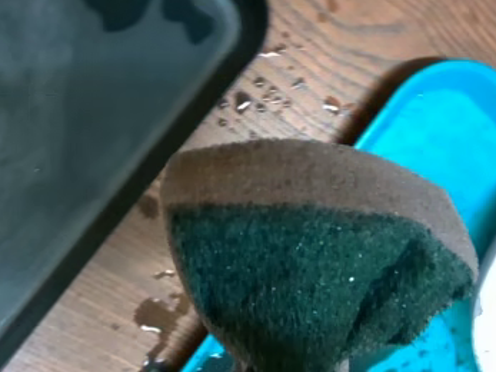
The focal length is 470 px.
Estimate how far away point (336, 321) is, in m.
0.071
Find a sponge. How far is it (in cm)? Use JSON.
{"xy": [322, 248], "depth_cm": 6.9}
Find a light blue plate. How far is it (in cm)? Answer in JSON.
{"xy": [459, 129], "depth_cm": 27.1}
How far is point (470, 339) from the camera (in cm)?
29.4
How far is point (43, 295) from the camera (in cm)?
22.6
